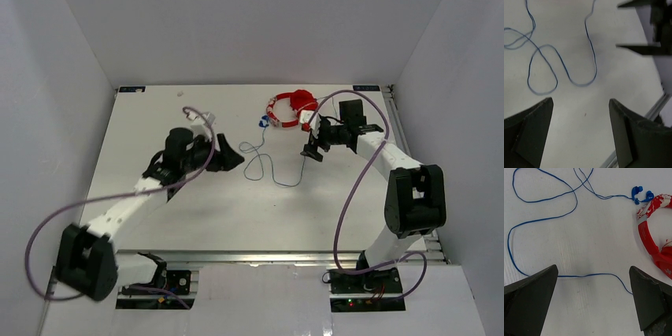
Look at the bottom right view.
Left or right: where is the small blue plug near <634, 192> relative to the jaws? right
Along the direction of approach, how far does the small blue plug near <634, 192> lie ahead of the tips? around 21.0 cm
